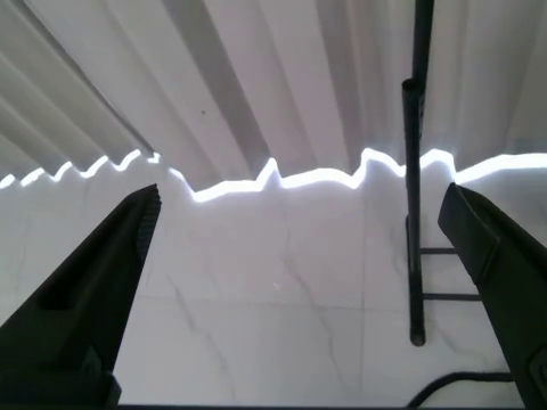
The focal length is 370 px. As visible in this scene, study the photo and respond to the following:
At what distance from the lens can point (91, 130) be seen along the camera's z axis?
1.508 metres

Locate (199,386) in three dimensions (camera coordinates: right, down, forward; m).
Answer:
(-0.222, 0.548, 1.110)

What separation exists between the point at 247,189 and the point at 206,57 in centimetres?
52.1

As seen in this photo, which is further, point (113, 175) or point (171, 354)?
point (113, 175)

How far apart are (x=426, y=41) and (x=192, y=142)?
0.981 meters

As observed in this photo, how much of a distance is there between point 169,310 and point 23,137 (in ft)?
3.195

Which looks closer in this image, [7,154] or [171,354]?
[171,354]

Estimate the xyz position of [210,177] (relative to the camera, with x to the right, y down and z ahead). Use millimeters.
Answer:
(-248, -110, 1443)

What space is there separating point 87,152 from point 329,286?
1.199 metres

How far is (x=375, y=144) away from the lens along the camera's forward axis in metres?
1.276

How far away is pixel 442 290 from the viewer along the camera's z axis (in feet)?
3.505

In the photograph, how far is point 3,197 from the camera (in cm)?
174.0

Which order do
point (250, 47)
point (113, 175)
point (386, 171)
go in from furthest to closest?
1. point (113, 175)
2. point (386, 171)
3. point (250, 47)

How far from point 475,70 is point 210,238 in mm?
973

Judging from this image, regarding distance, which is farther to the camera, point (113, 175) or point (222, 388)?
point (113, 175)

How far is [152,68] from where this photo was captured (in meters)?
1.065

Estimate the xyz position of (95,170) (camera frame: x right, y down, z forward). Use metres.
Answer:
(-0.804, -0.157, 1.656)

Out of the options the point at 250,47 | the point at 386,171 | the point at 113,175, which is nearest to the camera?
the point at 250,47

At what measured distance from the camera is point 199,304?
4.088 ft

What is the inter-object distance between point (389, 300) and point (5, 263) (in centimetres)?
155.7

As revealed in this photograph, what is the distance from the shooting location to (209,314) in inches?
48.13

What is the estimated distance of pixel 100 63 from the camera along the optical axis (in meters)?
1.083

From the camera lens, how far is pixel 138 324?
1265 mm
